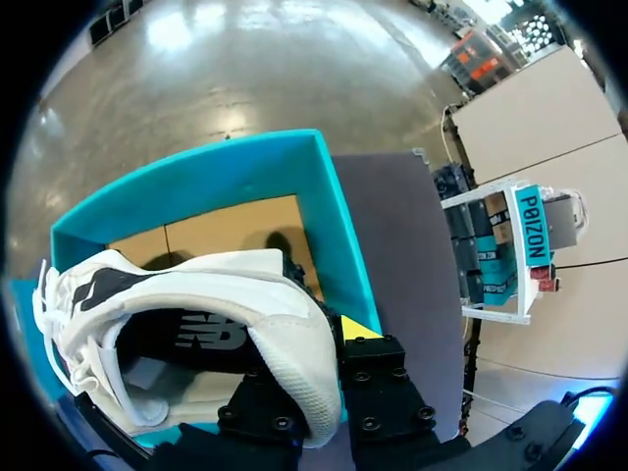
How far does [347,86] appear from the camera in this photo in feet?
4.487

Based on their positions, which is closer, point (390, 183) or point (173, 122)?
point (390, 183)

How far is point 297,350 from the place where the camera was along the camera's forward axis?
0.214 feet

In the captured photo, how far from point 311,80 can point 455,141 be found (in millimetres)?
1589

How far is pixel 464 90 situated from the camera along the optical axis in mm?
2271

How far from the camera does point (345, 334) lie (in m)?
0.094

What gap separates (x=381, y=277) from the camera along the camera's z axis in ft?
1.136

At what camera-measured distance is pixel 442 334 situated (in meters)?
0.383

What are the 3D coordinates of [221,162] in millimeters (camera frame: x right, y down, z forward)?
(-102, -76, 170)

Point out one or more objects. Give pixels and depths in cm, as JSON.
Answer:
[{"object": "narrow dark strip", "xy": [392, 236], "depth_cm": 36.5}]

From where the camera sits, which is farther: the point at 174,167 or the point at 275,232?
the point at 275,232

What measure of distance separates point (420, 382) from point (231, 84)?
1.865 metres

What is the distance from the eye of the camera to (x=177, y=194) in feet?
0.605

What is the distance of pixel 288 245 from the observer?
29.8 cm

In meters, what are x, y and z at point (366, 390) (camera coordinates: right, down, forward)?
(0.014, 0.055, 0.061)

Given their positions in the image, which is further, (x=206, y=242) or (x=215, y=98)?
(x=215, y=98)

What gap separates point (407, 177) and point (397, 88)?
190.7cm

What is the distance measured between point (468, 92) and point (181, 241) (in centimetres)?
422.0
